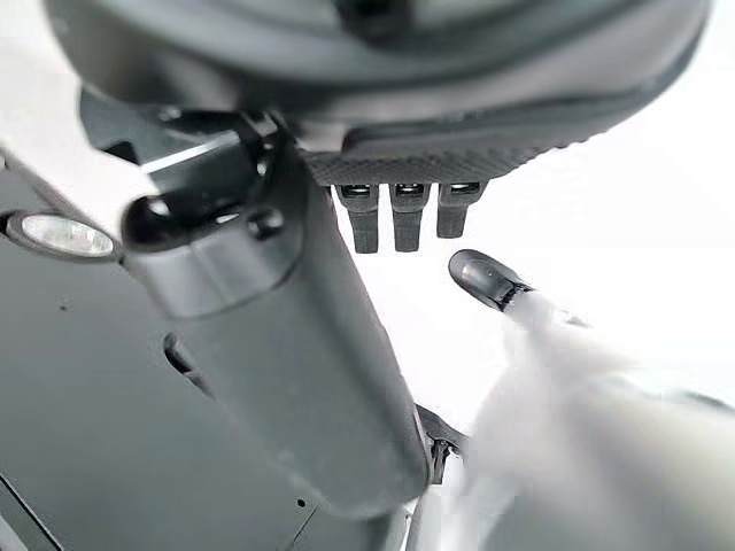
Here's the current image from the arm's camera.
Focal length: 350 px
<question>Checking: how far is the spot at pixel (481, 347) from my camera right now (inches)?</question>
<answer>22.7 inches or so.</answer>
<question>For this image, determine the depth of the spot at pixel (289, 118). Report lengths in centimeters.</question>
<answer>6.0 centimeters from the camera.</answer>
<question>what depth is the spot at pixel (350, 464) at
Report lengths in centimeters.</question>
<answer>About 8.8 centimeters from the camera.</answer>
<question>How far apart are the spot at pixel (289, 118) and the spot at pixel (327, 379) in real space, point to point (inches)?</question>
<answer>Around 2.0 inches, point to point.</answer>
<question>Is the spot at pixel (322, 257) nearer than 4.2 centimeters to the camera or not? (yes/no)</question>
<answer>no</answer>
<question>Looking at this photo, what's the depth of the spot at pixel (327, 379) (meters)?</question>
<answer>Looks like 0.076 meters.</answer>
